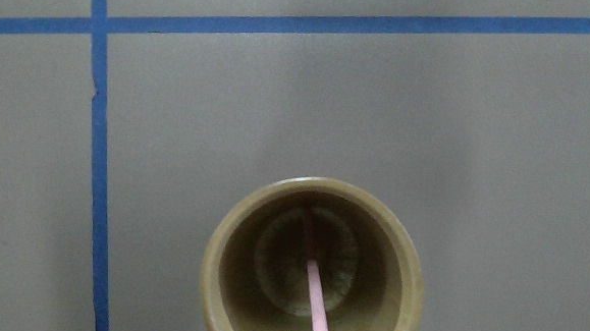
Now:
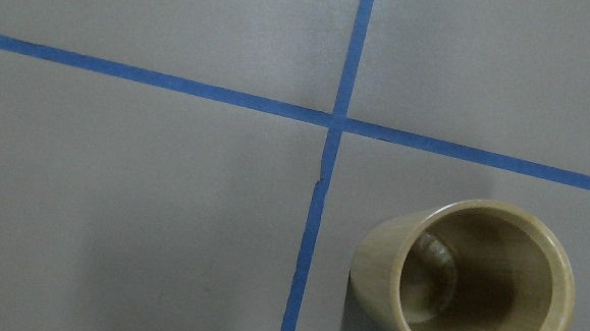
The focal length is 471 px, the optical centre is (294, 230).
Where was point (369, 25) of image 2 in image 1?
out of view
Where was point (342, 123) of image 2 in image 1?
[105, 25]
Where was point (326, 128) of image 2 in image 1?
[88, 35]
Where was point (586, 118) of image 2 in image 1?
out of view
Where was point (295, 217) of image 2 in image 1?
[77, 142]
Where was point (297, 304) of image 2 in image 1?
[103, 235]
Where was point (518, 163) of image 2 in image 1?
[311, 21]
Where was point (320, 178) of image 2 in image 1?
[95, 92]
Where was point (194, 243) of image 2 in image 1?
out of view
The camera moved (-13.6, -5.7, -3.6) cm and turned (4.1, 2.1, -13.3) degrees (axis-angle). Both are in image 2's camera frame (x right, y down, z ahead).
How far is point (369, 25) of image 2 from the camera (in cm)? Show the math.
Match in image 1: out of view, so can't triangulate
Depth: about 34.5 cm
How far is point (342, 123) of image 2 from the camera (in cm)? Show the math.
Match in image 1: (105, 25)
Lens distortion: small
Without the rotation = (105, 25) rotated by (-4.1, -2.1, 13.3) degrees = (139, 22)
Disparity in x = 139 - 342 = -203 px
Pixels from centre = 139 - 294 = -155 px
Depth = (focal length * move right - pixels from centre * move ahead) / disparity = (471 * (-13.6) - (-155) * (-3.6)) / (-203) = (-6405.6 - 558) / (-203) = -6963.6 / (-203) = 34.3 cm
